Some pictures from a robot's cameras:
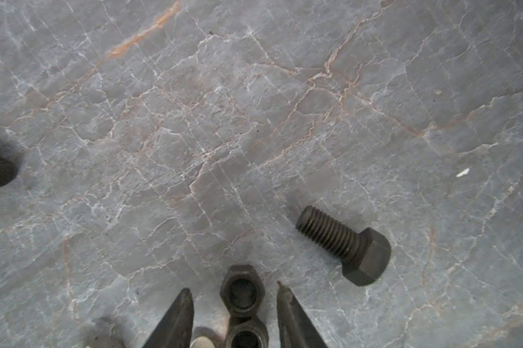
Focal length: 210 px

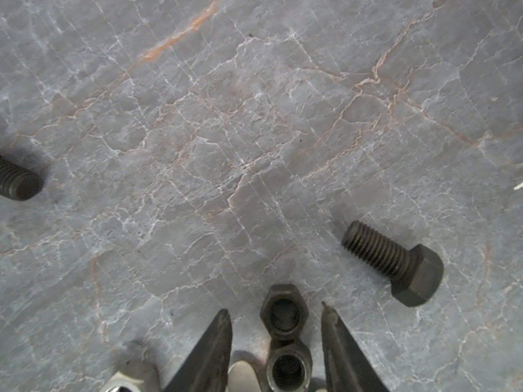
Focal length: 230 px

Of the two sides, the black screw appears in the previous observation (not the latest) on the right.
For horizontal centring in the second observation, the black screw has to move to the left.
